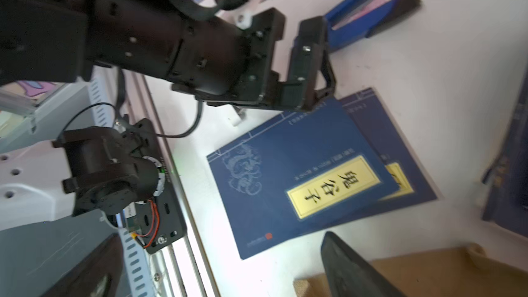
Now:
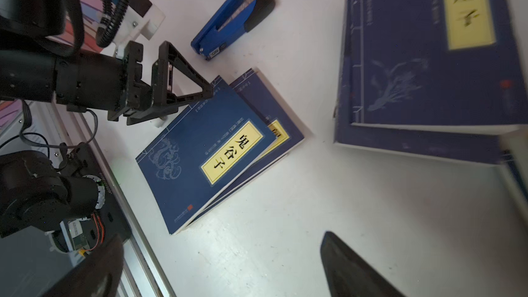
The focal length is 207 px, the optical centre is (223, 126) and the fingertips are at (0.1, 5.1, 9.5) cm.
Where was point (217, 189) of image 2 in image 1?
[306, 226]
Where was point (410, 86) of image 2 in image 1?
out of view
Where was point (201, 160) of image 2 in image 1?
[289, 184]
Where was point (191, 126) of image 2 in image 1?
[281, 139]
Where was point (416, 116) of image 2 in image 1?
out of view
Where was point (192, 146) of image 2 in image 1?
[279, 164]
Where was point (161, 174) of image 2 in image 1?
[235, 185]
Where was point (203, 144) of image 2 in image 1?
[294, 166]
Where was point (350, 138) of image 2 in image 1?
[515, 223]
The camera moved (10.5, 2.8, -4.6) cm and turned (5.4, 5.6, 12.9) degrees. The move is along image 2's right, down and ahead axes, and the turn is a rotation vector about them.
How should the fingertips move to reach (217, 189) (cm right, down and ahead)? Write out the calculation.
In image 1: (306, 226)
Lens distortion: small
Without the rotation = (306, 226) rotated by (-5.4, -5.6, -12.9) degrees = (309, 227)
Disparity in x = 309 - 217 = 92 px
Pixels from centre = 309 - 223 = 86 px
Depth = (focal length * move right - pixels from centre * move ahead) / disparity = (207 * 10.5 - 86 * (-4.6)) / 92 = (2173.5 - (-395.6)) / 92 = 2569.1 / 92 = 27.9 cm
Right of the camera ≈ -0.8 cm
Down from the camera ≈ 7.9 cm
Offset = (right, down, depth) - fingertips = (-0.8, 7.9, 27.9) - (0.1, 5.1, 9.5) = (-0.9, 2.8, 18.4) cm
Between the fingers? no
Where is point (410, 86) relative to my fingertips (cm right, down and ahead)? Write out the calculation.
In image 1: out of view, so can't triangulate
Depth ≈ 22.8 cm
Right of the camera ≈ 20.7 cm
Down from the camera ≈ -4.1 cm
Offset = (right, down, depth) - fingertips = (20.7, -4.1, 22.8) - (0.1, 5.1, 9.5) = (20.6, -9.2, 13.3) cm
Between the fingers? no
